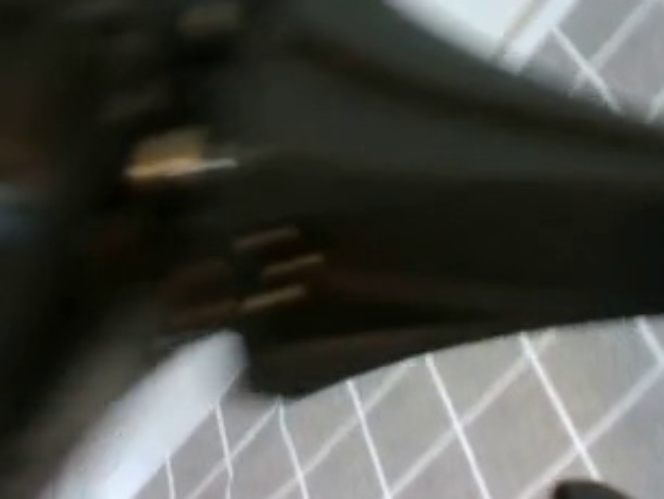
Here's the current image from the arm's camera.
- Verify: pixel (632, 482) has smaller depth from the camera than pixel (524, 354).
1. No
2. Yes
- 2
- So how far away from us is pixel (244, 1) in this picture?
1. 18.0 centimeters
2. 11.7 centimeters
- 1
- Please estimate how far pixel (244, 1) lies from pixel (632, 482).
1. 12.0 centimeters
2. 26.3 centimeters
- 2
